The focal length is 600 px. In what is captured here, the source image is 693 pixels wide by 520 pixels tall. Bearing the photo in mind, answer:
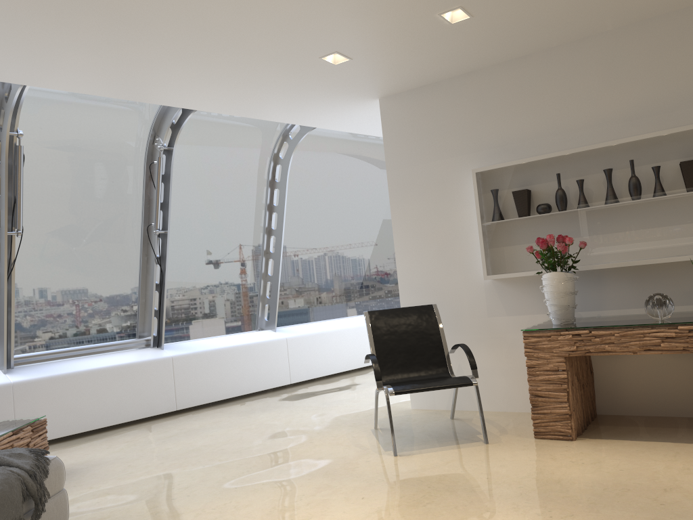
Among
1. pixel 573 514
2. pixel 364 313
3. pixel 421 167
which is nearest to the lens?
pixel 573 514

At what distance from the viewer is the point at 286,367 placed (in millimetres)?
7412

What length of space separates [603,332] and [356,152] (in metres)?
5.05

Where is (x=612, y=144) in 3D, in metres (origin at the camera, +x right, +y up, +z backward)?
(1.94, 0.84, -4.38)

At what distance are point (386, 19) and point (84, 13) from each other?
1.86 metres

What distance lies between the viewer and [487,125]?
507 cm

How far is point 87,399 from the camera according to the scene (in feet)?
18.9

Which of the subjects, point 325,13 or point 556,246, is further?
point 556,246

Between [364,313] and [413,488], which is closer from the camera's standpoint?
[413,488]

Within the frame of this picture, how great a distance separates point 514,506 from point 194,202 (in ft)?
16.4

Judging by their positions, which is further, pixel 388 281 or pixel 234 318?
pixel 388 281

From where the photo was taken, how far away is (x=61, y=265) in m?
5.97

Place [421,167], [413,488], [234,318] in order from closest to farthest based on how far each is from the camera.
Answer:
[413,488] < [421,167] < [234,318]

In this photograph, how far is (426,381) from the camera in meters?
4.26

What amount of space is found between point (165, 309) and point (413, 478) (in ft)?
12.5

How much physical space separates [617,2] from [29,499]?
4.57 metres

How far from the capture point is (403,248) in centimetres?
553

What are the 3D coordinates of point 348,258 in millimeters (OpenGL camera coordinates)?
(34, 25, -8711)

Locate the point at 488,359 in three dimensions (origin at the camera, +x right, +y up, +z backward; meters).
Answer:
(1.21, -0.85, -5.10)

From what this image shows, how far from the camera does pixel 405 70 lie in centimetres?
495

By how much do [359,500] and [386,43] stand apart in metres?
3.09

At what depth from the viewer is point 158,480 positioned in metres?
4.06

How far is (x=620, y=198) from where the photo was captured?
436cm
